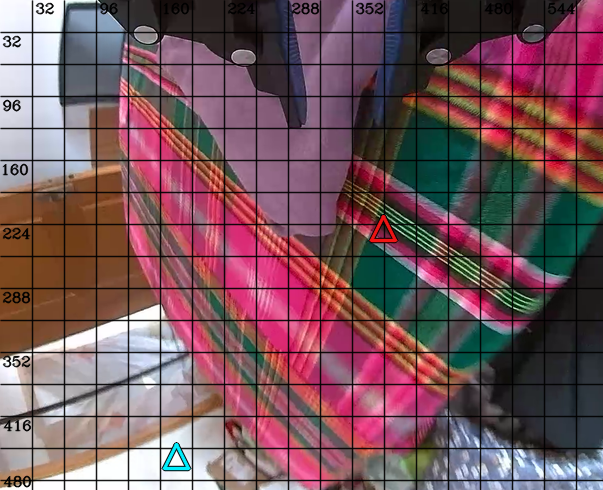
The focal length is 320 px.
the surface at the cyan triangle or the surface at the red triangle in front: surface at the red triangle
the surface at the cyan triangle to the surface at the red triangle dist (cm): 131
